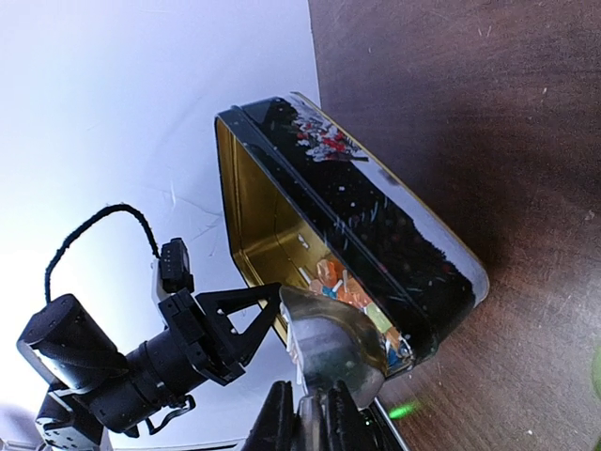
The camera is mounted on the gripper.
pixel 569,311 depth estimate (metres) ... 0.09
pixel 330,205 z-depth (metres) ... 0.13
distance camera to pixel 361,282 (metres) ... 0.12
